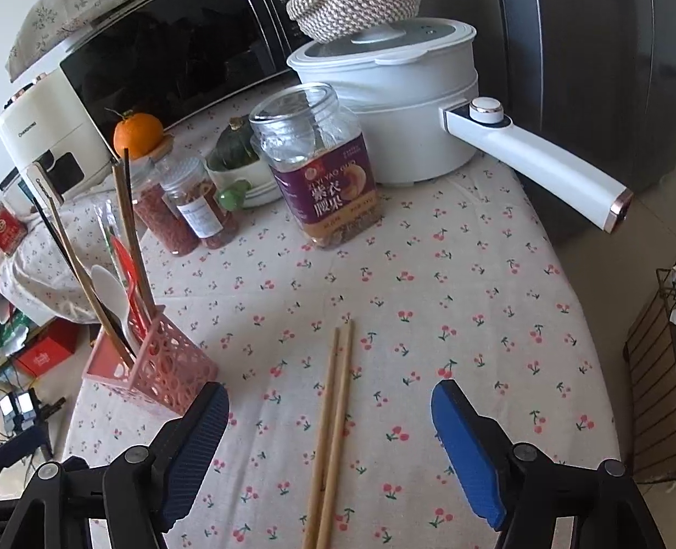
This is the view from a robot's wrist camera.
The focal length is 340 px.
[request] What's the z-distance of the point at 212,79 from the camera (metres)?
[reply] 0.492
[request] what's the gap in depth from the point at 208,347 to the point at 219,46
(Unit: metres)
[reply] 0.119
[request] How far back from the lens is the point at 273,126 (metres)?
[reply] 0.282
[request] Let me know the depth of the point at 288,300. (Unit: metres)
[reply] 0.349
